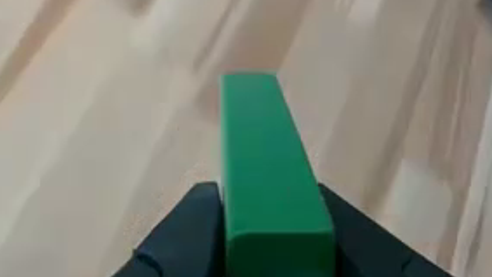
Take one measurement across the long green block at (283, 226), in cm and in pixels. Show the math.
Actual span ≈ 1.5 cm
Edge pixels: (225, 229), (332, 224)
Span in pixels = √((332 - 225)² + (229 - 224)²) = 107 px
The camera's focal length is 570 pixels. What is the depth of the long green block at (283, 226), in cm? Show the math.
Depth = focal length × actual span / span in pixels = 570 × 1.5 / 107 = 8.0 cm
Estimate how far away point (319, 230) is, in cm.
7.8
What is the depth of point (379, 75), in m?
0.366
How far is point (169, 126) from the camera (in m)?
0.327
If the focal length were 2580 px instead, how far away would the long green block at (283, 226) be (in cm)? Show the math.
Depth = focal length × actual span / span in pixels = 2580 × 1.5 / 107 = 36.2 cm
